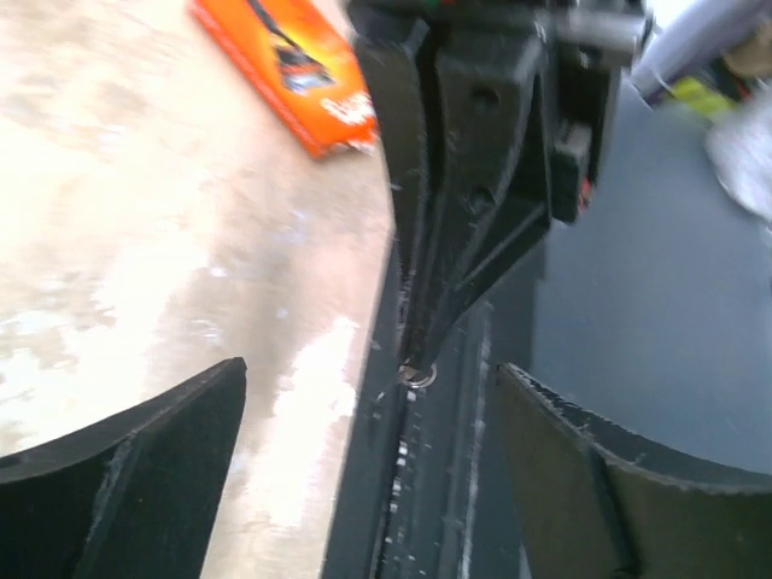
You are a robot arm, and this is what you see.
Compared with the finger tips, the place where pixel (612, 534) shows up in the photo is lower.
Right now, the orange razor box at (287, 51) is 36 centimeters from the gripper tips.
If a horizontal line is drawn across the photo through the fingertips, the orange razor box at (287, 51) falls above it.
